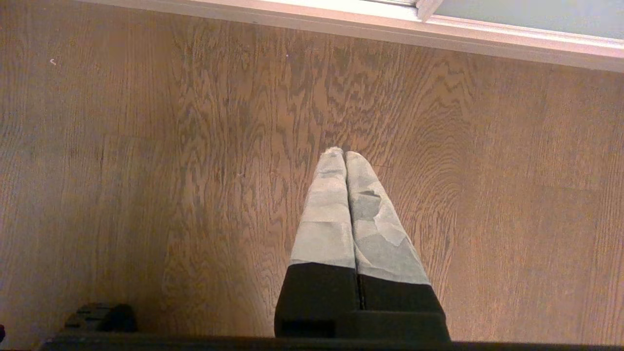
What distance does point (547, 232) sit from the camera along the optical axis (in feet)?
1.850

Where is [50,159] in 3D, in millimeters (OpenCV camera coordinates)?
(-455, -30, 538)

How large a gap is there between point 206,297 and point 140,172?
0.248 metres

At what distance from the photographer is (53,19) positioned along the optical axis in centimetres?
52.4

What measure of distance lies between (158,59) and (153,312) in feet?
1.457

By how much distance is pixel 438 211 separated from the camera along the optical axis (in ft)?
1.818

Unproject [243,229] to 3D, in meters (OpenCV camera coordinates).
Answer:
(-0.122, 0.093, 0.551)

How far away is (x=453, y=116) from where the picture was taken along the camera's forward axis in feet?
1.784

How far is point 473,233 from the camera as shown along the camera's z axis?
559mm

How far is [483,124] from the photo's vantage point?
0.547 meters

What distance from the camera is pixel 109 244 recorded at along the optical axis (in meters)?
0.549

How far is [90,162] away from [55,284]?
0.229 m

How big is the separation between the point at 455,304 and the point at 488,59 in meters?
0.438

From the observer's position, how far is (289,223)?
55.2 cm

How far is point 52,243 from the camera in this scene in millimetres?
547

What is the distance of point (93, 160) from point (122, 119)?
8.8cm

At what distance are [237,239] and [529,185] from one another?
52.9cm

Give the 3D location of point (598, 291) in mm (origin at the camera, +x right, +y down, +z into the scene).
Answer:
(524, 213, 573)
